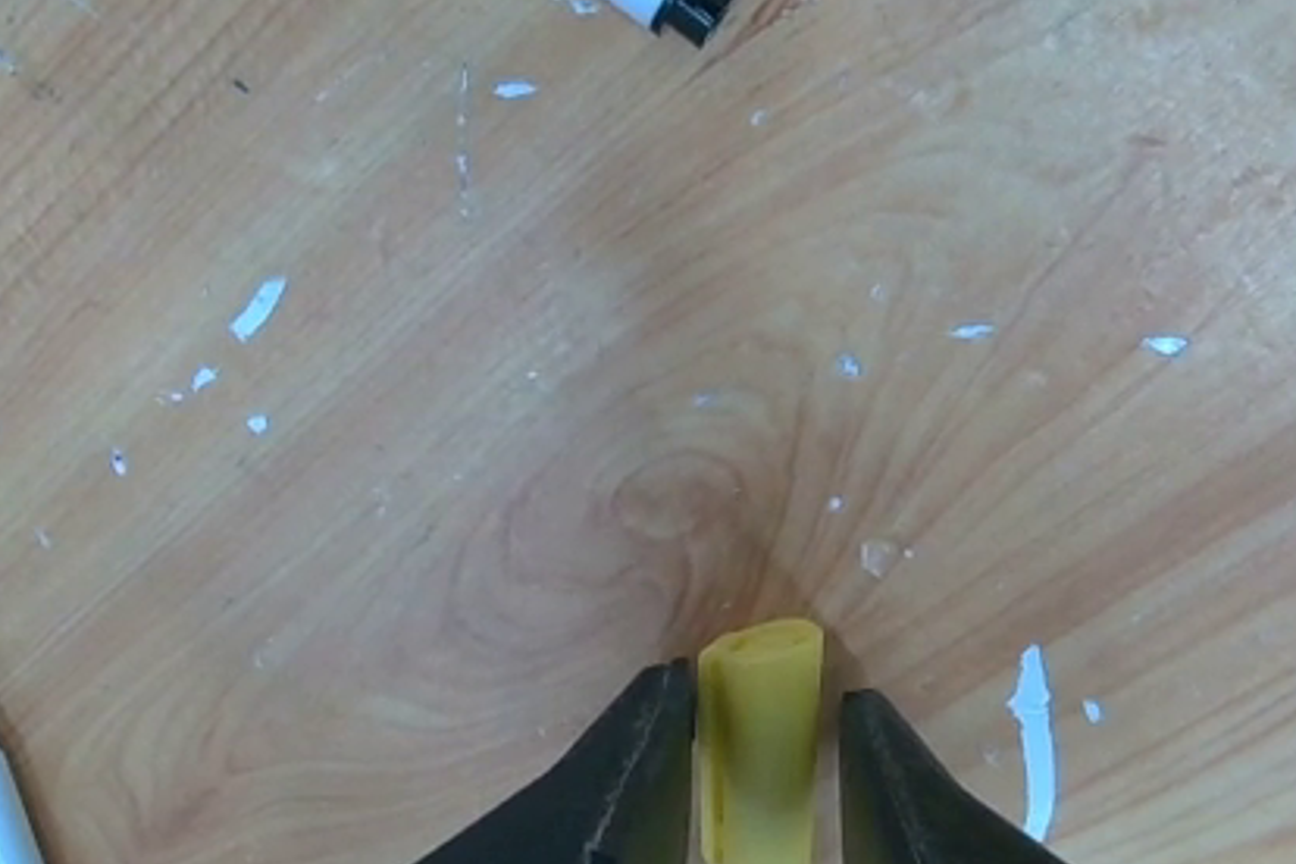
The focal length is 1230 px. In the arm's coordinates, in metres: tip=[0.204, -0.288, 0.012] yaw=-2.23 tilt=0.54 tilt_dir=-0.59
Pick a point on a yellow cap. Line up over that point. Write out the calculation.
Yellow cap: pixel (759, 677)
Where the gripper would land: (761, 701)
Error right in the image ≈ 0.000 m
Error up in the image ≈ 0.008 m
Image right, in the arm's axes = (cos(yaw), sin(yaw)) = (cos(-2.23), sin(-2.23)) = (-0.612, -0.790)
Image up, in the arm's axes = (-sin(yaw), cos(yaw)) = (0.790, -0.612)
Move = error right × image right + error up × image up = 0.000 × (-0.612, -0.790) + 0.008 × (0.790, -0.612) = (0.006, -0.005) m
New position = tip + move = (0.204, -0.288) + (0.006, -0.005) = (0.210, -0.293) m
Distance to move = √(0.006² + (-0.005)²) = 0.008 m
Lined up already (within 0.02 m)? 0.008 < 0.02, so yes
